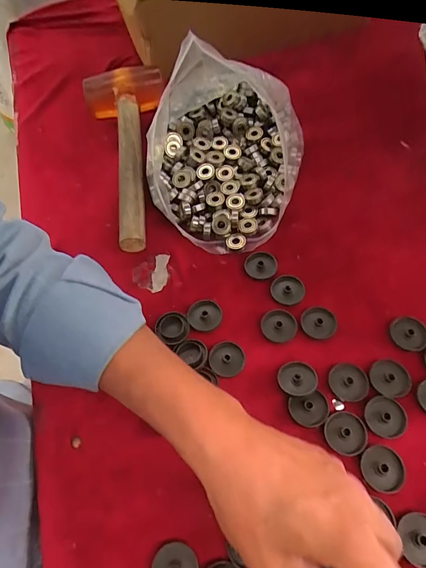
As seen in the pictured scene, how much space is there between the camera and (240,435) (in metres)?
0.220

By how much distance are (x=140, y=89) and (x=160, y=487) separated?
48.0 cm

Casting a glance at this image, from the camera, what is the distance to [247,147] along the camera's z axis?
0.454 m

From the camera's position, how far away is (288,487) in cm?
20.4

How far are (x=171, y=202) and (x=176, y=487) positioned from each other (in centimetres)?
28.3

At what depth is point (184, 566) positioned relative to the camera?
271mm

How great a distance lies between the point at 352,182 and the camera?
1.522 ft

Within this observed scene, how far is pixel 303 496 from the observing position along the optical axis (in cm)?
20.2

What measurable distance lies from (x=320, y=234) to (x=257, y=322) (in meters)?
0.127

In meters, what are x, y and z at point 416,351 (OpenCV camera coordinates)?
(0.183, 0.060, 0.339)

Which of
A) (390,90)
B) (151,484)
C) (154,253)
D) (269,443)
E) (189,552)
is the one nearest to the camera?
(269,443)

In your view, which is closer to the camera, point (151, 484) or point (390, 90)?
point (151, 484)

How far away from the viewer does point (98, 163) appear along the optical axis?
0.462 meters

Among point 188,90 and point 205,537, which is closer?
point 205,537

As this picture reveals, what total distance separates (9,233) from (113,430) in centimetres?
18.2

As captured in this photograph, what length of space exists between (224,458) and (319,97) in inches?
20.70

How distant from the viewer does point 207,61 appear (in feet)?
1.313

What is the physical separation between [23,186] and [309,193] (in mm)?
396

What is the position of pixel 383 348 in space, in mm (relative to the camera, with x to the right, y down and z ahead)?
(156, 59, 344)

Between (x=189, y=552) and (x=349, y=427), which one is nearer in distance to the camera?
(x=189, y=552)

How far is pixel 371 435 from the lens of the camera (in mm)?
307

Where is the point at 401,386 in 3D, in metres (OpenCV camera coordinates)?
(0.161, 0.087, 0.322)

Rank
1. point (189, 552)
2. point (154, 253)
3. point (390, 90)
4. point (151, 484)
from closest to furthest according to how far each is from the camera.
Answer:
point (189, 552) → point (151, 484) → point (154, 253) → point (390, 90)
